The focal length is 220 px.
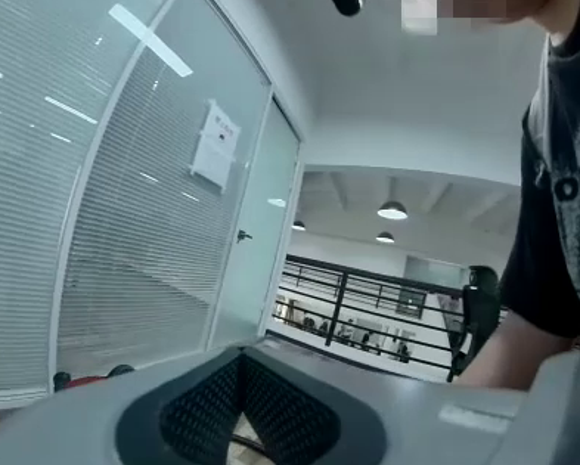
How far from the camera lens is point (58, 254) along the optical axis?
1.655 ft

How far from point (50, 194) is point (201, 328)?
119.6 centimetres

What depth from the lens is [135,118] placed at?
0.720 m

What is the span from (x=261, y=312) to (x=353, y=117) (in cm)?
244.2

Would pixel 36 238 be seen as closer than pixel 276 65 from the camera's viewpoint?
Yes

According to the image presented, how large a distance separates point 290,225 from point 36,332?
226.1 centimetres

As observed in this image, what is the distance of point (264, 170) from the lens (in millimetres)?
1810

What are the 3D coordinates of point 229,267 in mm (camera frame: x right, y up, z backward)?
(-426, -255, -1537)

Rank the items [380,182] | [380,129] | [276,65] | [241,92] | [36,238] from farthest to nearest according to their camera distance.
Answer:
[380,182] → [380,129] → [276,65] → [241,92] → [36,238]

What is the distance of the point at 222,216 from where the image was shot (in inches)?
53.77

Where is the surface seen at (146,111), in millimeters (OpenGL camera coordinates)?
(-587, 539, -765)

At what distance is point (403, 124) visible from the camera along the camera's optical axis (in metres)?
2.368

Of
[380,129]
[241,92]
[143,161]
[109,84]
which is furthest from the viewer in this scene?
[380,129]

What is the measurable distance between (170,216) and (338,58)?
9.237ft

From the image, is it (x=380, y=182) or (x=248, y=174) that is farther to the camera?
(x=380, y=182)

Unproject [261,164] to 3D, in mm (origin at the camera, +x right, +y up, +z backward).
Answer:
(-212, 548, -1751)

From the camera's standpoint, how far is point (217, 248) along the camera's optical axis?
137.1 cm

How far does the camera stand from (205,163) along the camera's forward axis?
3.787 feet

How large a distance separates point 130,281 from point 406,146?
8.935 ft

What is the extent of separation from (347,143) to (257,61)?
1.400 m

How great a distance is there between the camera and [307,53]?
232.8cm

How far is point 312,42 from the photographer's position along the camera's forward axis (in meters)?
2.260

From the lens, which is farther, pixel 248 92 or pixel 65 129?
pixel 248 92
